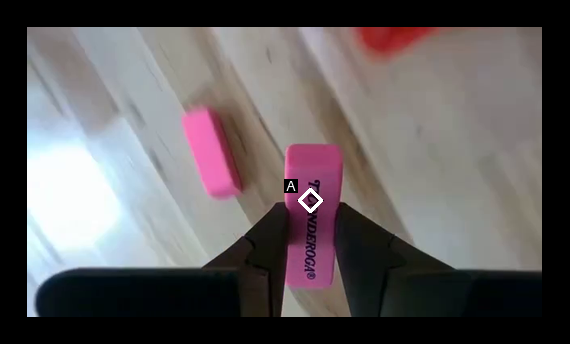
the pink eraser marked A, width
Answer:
around 1.7 cm
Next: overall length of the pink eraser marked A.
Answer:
around 5.7 cm
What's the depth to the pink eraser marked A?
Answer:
around 9.3 cm
